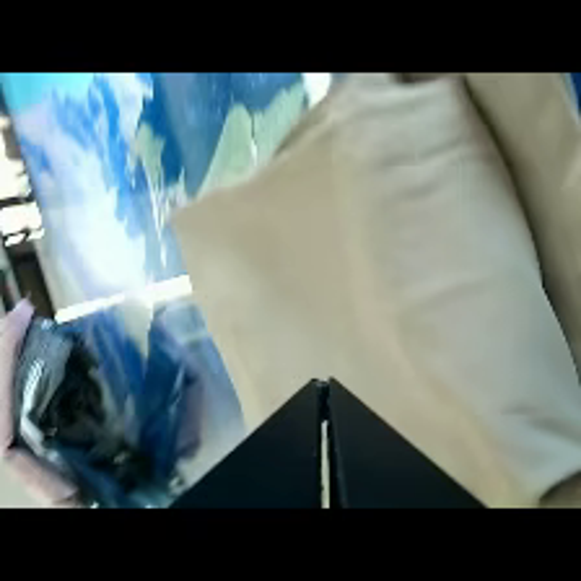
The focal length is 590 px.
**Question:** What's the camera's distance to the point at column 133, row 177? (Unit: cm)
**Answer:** Roughly 65.0 cm from the viewpoint.

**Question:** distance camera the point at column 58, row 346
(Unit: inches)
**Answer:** The point at column 58, row 346 sits about 41.0 in away.

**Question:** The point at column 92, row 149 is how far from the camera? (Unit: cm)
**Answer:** That's 72.1 cm.

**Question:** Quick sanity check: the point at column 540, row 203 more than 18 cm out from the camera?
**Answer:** Yes

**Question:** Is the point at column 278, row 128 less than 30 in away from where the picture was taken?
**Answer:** Yes

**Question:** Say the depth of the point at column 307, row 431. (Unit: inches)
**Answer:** Around 5.1 in.

